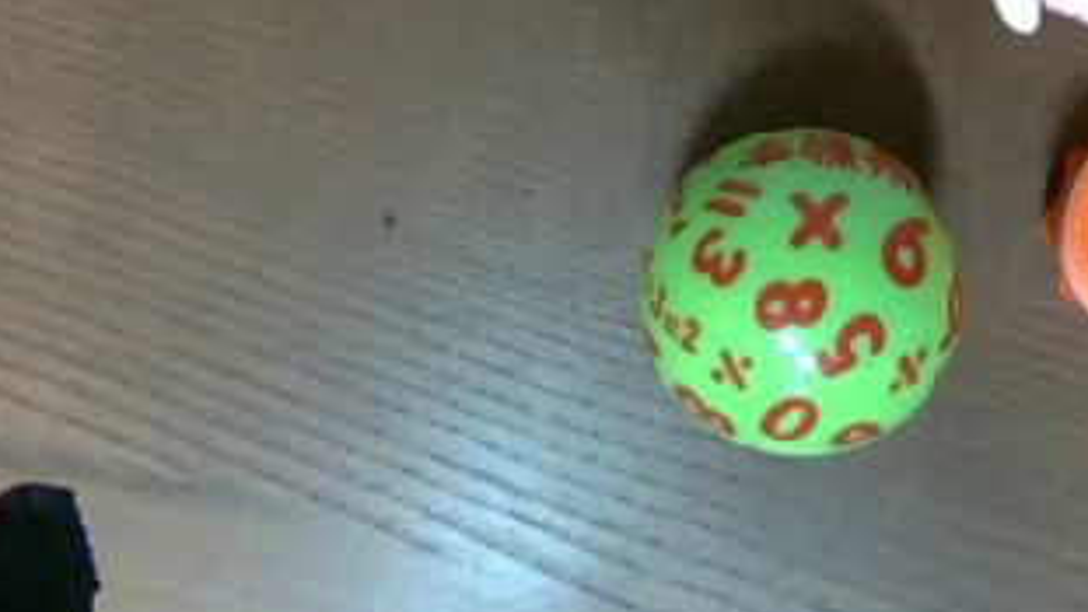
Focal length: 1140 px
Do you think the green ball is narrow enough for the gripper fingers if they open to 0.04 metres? No
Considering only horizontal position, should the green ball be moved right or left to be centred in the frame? Left
